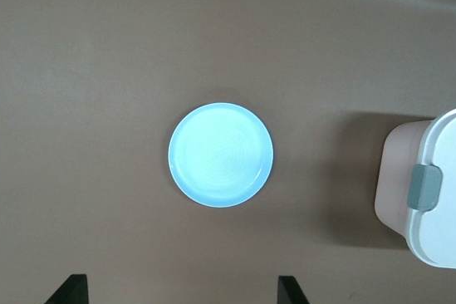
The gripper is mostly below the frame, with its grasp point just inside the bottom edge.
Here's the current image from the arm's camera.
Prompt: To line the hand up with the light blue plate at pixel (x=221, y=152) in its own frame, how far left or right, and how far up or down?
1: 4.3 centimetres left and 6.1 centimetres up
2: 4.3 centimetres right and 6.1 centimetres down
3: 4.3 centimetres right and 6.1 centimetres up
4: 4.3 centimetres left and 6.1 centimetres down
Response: 3

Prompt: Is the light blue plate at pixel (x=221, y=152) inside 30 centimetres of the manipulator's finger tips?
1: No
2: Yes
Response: 1

